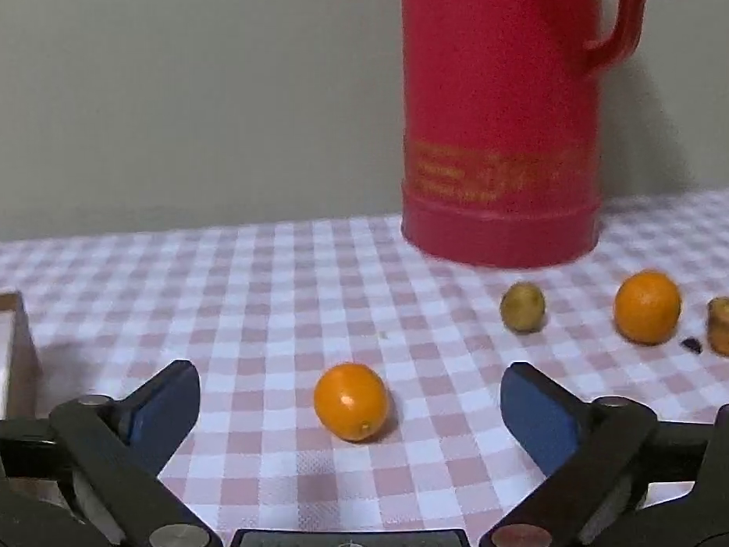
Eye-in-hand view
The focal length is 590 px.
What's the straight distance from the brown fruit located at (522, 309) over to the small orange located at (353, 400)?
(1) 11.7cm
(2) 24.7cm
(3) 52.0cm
(1)

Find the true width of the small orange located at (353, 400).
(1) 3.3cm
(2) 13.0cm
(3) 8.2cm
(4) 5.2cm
(1)

